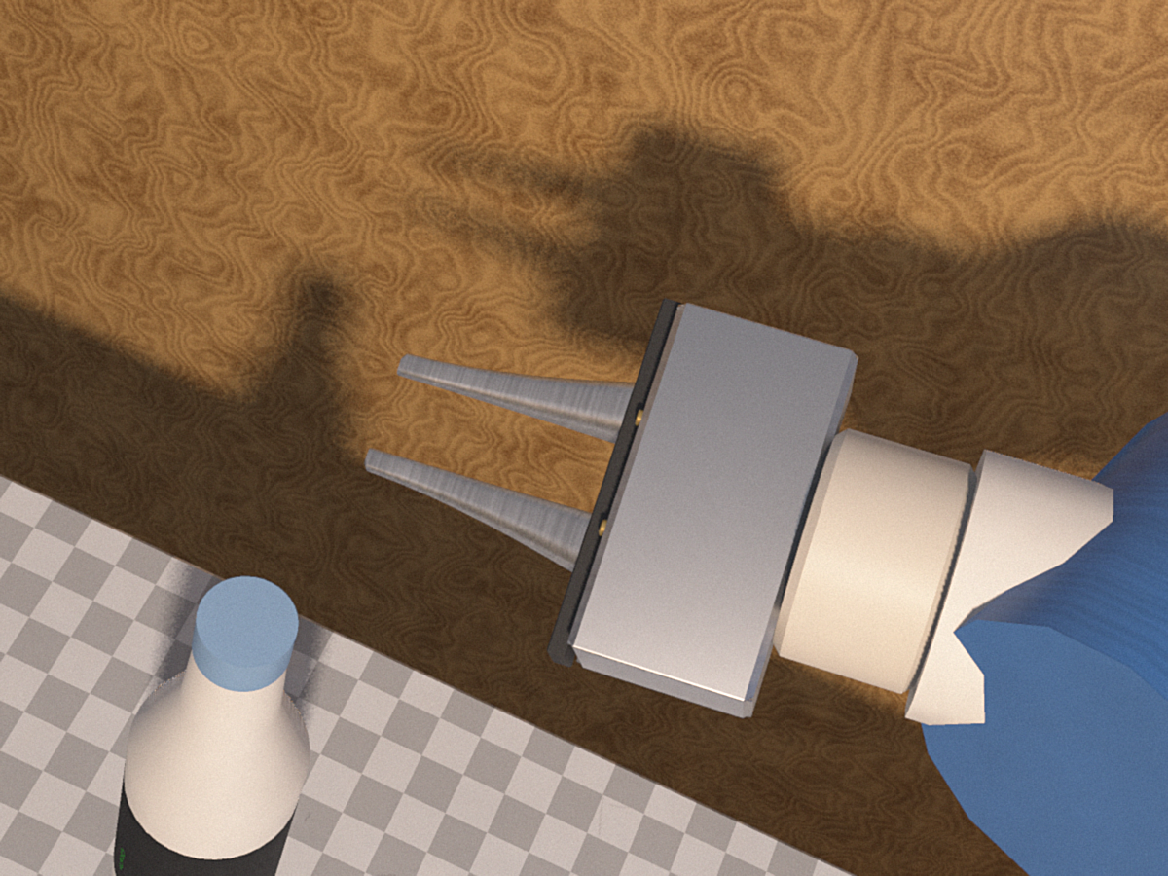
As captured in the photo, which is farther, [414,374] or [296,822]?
[296,822]

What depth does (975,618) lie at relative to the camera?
1.843 ft

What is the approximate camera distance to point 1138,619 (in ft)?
1.771

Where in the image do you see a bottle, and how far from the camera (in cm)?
(217, 747), 65.9 cm

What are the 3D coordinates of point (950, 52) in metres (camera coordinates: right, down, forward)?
(0.140, -0.147, 0.802)

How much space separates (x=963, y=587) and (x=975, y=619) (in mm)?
11

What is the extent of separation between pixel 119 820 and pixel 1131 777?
1.183ft

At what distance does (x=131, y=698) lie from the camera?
0.849m

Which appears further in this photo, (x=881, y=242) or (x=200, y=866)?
(x=881, y=242)

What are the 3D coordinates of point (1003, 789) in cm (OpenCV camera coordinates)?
(11.8, 9.9, 59.3)

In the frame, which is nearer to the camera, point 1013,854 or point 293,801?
point 1013,854

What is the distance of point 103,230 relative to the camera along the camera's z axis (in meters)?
1.094

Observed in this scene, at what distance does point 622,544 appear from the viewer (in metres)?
0.596

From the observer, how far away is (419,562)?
48.50 inches

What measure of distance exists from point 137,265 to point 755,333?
577mm

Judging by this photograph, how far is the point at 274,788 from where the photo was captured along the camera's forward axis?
683 mm

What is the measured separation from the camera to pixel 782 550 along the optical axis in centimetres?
59.2

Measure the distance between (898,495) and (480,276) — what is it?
0.459m
